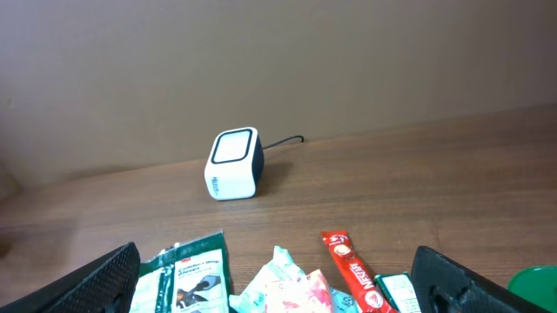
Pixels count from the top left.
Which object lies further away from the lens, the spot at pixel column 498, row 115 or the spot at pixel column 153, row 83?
The spot at pixel column 153, row 83.
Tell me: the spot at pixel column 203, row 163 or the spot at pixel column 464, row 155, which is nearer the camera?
The spot at pixel column 464, row 155.
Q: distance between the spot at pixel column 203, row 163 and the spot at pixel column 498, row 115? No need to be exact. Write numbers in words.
Twenty-four inches.
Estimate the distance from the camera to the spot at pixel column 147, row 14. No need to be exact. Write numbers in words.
Twenty-two inches.
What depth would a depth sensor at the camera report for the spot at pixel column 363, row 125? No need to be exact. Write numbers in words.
Twenty-four inches.
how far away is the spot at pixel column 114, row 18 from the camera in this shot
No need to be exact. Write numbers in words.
Twenty-three inches.
